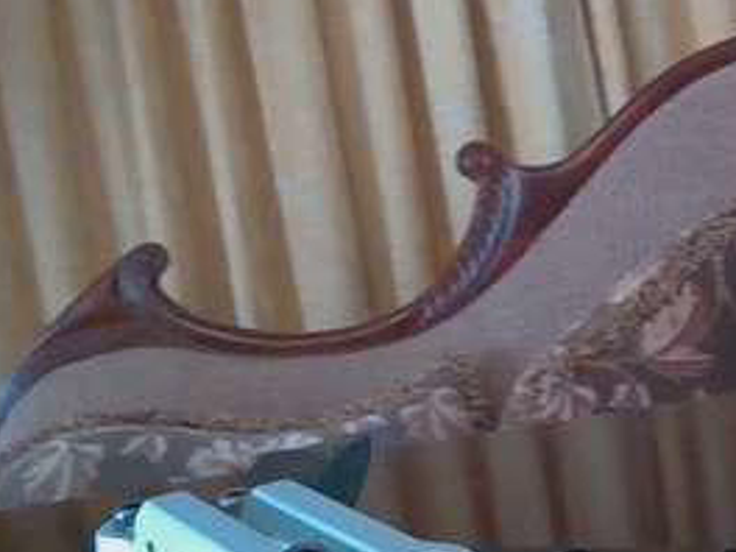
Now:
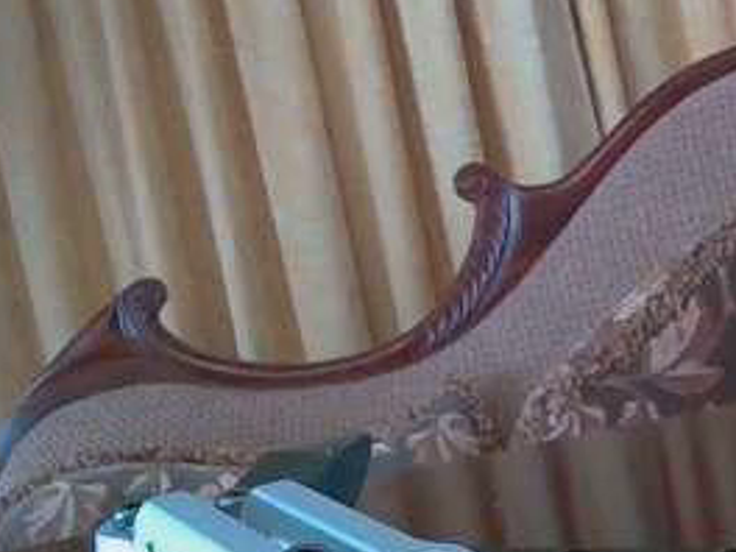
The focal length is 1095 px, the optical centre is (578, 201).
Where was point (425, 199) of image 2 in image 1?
[427, 174]
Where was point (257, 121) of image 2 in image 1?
[264, 90]
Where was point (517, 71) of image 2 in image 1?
[523, 50]
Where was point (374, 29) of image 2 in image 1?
[383, 3]
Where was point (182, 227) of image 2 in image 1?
[186, 193]
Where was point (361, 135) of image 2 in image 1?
[366, 108]
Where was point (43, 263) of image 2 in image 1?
[47, 223]
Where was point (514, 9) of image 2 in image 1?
out of view
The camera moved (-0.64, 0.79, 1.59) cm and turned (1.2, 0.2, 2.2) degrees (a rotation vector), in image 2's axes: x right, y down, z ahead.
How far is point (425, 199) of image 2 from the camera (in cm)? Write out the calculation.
In image 1: (427, 174)
Lens distortion: small
With the camera's turn undone = (427, 174) rotated by (-1.2, -0.2, -2.2) degrees = (423, 203)
Disparity in y = 203 - 199 = 4 px, too small to triangulate
Depth ≈ 226.3 cm
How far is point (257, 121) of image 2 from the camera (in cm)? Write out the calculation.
In image 1: (264, 90)
Lens distortion: small
With the camera's turn undone = (264, 90) rotated by (-1.2, -0.2, -2.2) degrees = (257, 125)
Disparity in y = 125 - 121 = 4 px, too small to triangulate
Depth ≈ 224.7 cm
